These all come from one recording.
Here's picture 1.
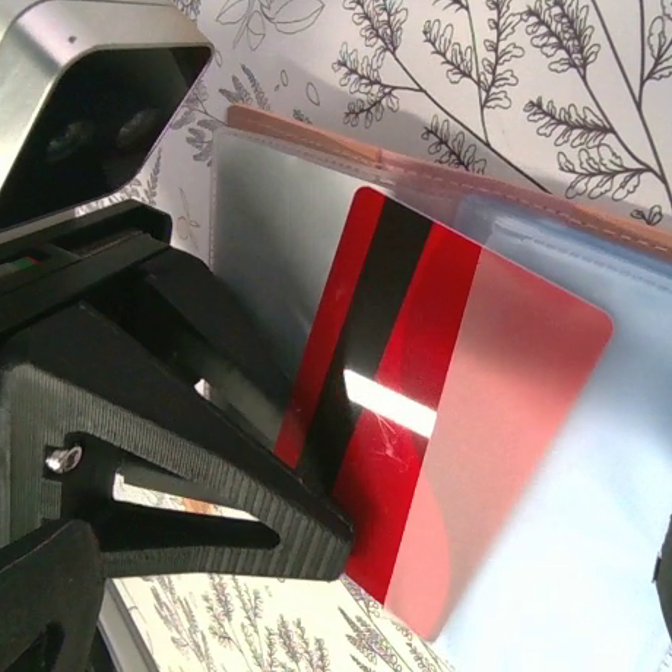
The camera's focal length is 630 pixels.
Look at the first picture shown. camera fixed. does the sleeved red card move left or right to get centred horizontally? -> left
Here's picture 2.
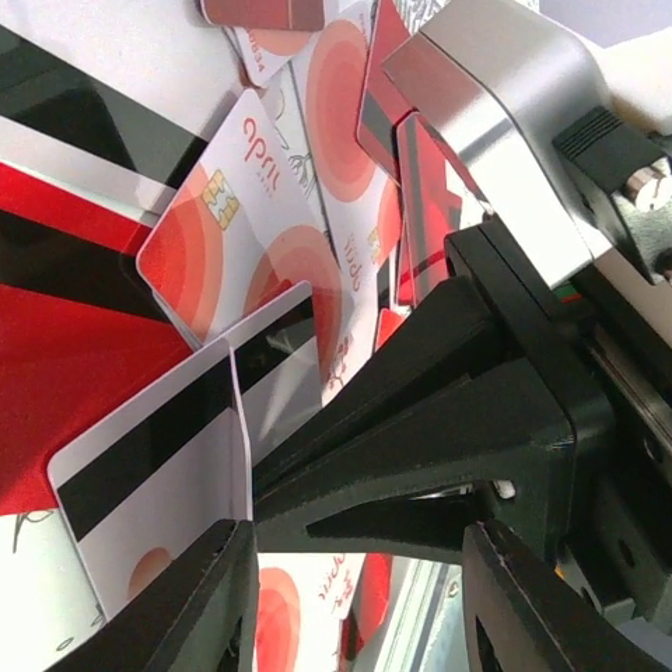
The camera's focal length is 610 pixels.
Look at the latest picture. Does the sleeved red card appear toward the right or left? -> left
